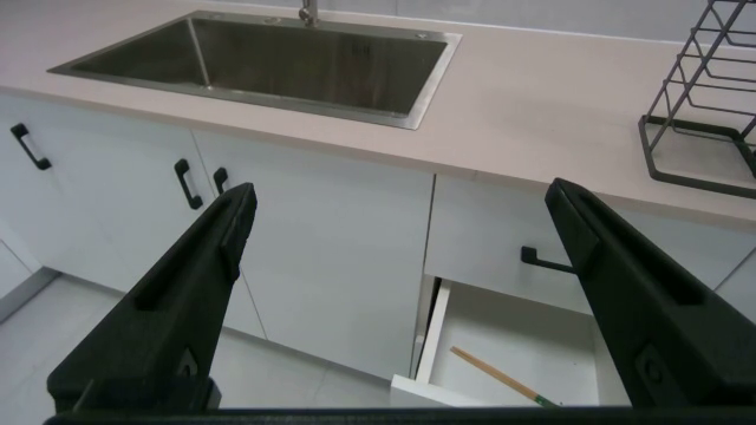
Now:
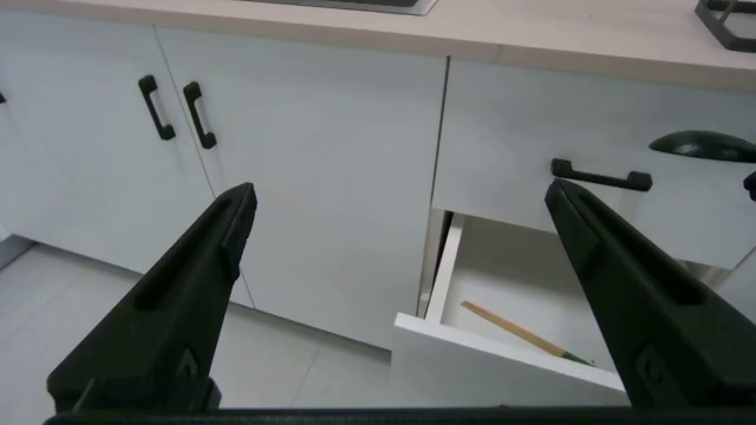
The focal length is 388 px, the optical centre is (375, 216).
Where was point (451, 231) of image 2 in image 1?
[441, 292]
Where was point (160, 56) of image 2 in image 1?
[194, 148]
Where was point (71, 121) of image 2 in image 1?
[109, 186]
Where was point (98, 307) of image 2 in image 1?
hidden
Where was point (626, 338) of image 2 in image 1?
on the gripper
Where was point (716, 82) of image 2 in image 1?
[642, 210]
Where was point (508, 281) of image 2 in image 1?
[491, 327]
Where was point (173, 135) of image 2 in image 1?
[200, 204]
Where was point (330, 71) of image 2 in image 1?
[338, 172]
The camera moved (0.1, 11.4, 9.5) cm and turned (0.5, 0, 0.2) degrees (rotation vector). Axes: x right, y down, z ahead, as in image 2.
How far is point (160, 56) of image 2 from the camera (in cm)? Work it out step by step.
In image 1: (194, 148)
Lens distortion: small
Without the rotation = (194, 148) rotated by (-0.5, 0, -0.2) degrees = (194, 152)
Parallax in y = 152 - 56 = 96 px
Pixels from centre = 152 - 216 = -64 px
Depth = (focal length * move down - pixels from centre * move ahead) / parallax = (388 * 11.4 - (-64) * 9.5) / 96 = (4423.2 - (-608)) / 96 = 5031.2 / 96 = 52.4 cm
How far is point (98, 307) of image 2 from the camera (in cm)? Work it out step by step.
In image 1: hidden, so can't triangulate
Estimated depth ≈ 98.6 cm
